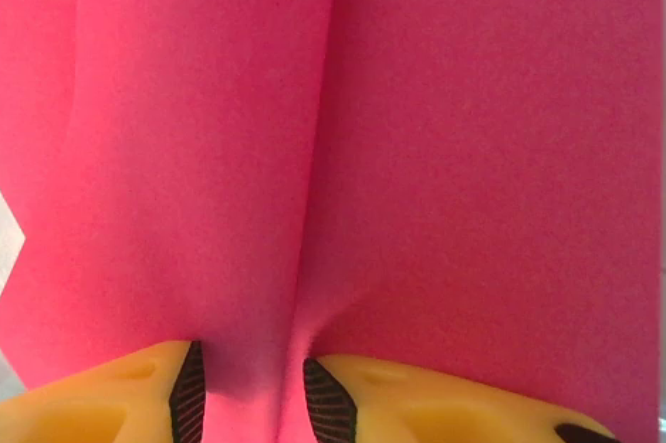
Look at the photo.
[request] how far left-right is the paper located at (476, 219) relative to the hand
[reply] Maybe 2 cm to the right.
[request] Need depth of the paper located at (476, 219) from the camera.
[reply] Roughly 6 cm from the viewpoint.
[request] In the wrist-mounted camera's picture, how far above or below the tool's aim does the paper located at (476, 219) appear?
[reply] It's 4 cm up.
